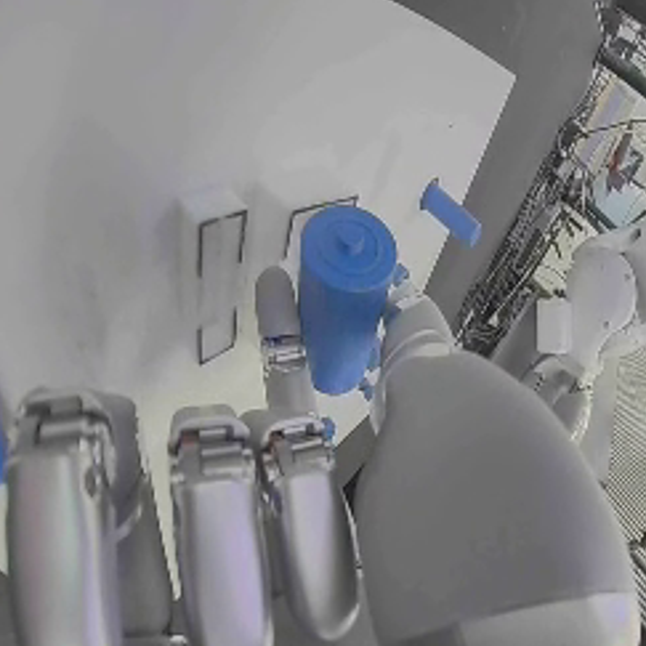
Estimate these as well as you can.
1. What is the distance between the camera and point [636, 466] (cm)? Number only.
153.5
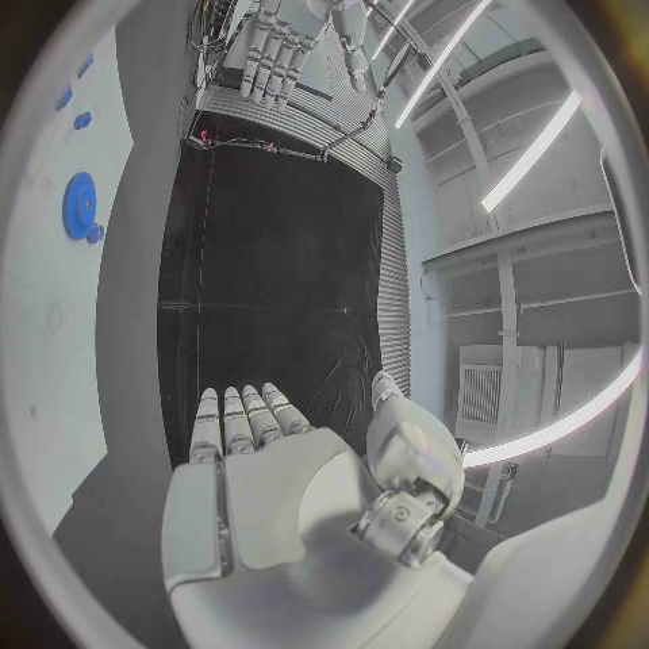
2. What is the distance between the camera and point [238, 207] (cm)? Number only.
79.6
